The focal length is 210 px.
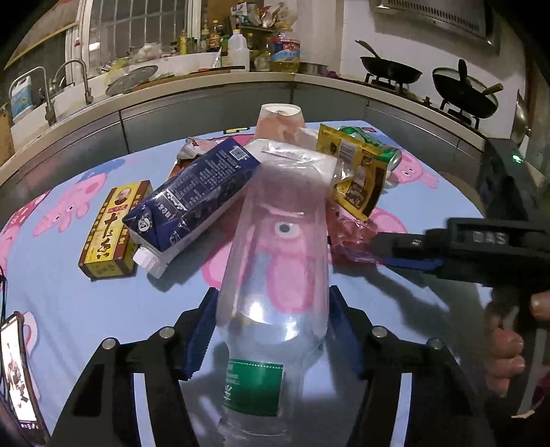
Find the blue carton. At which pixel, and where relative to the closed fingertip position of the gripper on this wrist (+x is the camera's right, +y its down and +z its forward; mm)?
(193, 196), offset (-59, -65, 19)

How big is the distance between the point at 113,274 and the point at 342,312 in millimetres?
190

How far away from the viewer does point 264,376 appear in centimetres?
7.8

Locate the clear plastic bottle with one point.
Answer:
(275, 275)

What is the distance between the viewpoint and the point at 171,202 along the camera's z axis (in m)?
0.144

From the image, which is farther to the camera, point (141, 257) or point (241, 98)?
point (241, 98)

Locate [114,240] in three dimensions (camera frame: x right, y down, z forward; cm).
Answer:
(-14.4, 0.4, 15.4)

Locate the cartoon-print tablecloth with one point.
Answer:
(69, 309)

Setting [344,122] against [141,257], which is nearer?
[141,257]

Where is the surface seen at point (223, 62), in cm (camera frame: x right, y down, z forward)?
(-25.3, -91.8, 81.3)

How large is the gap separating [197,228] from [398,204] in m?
0.252

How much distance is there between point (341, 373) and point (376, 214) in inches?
7.17

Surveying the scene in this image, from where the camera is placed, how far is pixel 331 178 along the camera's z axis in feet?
0.568

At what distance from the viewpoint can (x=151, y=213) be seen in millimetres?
139

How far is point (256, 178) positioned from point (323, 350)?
145 mm

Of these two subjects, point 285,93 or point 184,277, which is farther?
point 285,93

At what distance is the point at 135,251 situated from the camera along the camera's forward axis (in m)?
0.170

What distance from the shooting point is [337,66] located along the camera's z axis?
0.994m

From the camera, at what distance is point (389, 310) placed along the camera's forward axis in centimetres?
15.1

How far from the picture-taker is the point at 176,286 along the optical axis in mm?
157
